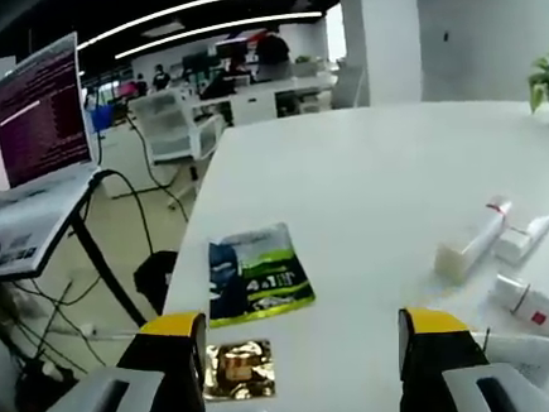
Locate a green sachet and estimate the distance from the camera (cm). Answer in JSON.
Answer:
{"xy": [256, 286], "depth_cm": 29.9}

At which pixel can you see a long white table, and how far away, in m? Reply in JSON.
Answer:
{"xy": [376, 178], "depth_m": 0.476}

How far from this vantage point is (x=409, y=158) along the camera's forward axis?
0.54m

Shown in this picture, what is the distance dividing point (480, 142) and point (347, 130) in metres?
0.41

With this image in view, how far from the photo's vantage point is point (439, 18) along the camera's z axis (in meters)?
2.30

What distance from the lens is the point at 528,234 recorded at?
21.5 centimetres

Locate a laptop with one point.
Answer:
[29, 121]

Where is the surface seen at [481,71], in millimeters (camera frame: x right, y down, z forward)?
(2266, -1487, 2024)

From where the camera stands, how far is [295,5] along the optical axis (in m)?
3.82

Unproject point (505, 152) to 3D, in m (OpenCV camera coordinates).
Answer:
(0.591, -0.132, 0.489)

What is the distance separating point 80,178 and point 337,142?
2.034 feet

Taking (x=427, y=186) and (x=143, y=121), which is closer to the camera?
(x=427, y=186)

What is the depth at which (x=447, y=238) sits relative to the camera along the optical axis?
0.30 meters

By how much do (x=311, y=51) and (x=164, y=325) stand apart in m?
5.11

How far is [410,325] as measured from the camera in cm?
8.9

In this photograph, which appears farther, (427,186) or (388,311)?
(427,186)

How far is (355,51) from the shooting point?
103.48 inches

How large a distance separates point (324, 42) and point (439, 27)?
7.534ft

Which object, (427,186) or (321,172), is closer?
(427,186)

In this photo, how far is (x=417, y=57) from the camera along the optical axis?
2.38 m
